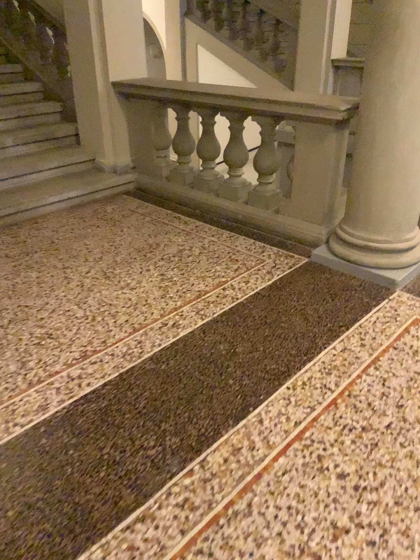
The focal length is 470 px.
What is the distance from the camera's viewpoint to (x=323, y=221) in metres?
2.80

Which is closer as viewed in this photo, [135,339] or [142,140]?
[135,339]

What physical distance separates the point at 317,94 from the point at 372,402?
5.51 ft

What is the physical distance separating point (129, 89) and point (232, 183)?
42.4 inches

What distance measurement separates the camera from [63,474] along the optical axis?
1485 mm

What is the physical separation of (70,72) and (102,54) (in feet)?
1.46

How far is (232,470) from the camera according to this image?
1.50m

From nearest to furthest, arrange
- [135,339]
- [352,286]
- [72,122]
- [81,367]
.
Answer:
[81,367], [135,339], [352,286], [72,122]

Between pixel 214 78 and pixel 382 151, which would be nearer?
pixel 382 151

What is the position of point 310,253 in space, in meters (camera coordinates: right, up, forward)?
(0.61, 0.12, 2.81)

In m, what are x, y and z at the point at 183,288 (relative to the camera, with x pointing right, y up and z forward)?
(-0.14, -0.08, 2.53)

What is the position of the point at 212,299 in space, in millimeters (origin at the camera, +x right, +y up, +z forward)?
(16, -134, 2430)

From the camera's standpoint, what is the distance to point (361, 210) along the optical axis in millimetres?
2557

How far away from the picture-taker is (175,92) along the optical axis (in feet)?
10.9

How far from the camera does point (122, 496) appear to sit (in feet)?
4.63

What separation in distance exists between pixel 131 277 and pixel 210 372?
0.92 m

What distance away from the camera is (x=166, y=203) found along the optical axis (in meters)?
3.73

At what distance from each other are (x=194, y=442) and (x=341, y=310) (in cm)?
110

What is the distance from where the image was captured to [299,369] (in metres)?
1.95

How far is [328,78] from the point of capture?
8.11 ft

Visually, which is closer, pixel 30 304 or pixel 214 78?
pixel 30 304

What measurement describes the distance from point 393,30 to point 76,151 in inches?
110

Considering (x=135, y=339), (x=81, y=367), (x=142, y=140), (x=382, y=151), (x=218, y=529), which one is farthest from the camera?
(x=142, y=140)
